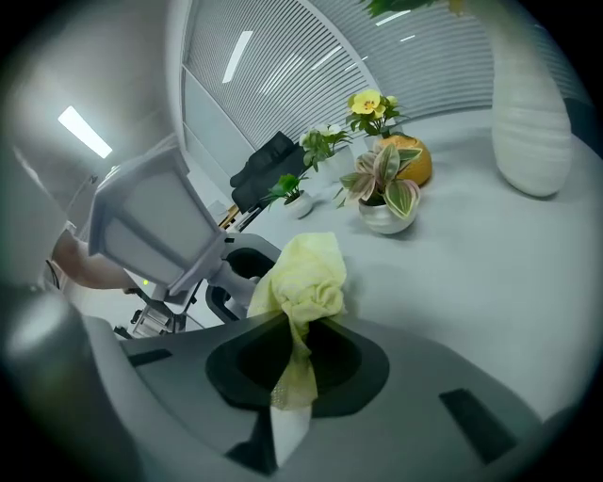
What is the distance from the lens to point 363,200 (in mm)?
135

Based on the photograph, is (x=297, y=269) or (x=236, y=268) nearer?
(x=297, y=269)

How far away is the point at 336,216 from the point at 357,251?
9.2 centimetres

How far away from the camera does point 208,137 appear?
1469mm

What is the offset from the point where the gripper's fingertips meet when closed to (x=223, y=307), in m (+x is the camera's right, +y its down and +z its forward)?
(-0.078, 0.022, 0.032)

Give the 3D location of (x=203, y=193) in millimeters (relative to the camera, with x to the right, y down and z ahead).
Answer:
(-2122, -1024, 2689)

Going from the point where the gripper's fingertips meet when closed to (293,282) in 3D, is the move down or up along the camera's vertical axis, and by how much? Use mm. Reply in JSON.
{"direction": "up", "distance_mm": 22}

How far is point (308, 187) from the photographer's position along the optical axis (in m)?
0.45

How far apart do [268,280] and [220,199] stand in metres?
3.46

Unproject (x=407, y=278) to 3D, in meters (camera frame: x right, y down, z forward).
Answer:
(0.091, 0.032, 0.102)

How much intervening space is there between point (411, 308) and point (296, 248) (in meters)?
0.10

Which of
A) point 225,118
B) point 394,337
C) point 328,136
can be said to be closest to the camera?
point 394,337

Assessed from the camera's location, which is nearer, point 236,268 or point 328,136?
point 236,268

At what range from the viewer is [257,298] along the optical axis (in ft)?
0.35

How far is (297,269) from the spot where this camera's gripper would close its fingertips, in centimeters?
3.1

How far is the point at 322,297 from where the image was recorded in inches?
3.82

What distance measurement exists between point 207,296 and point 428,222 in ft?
0.80

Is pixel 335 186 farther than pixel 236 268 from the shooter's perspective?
Yes

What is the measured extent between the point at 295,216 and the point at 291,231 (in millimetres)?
36

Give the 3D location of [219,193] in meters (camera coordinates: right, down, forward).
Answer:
(-1.829, -1.057, 2.886)

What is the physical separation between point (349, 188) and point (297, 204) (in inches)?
6.55

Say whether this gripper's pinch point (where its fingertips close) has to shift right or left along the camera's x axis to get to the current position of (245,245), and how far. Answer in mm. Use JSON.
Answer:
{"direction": "left", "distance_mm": 56}

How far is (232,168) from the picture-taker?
1.74 meters

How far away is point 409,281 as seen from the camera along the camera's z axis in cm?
9.9

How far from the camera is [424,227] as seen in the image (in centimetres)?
12.1

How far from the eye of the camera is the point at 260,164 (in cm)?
92.0

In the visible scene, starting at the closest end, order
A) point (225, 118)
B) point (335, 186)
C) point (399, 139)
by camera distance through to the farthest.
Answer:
point (399, 139)
point (335, 186)
point (225, 118)
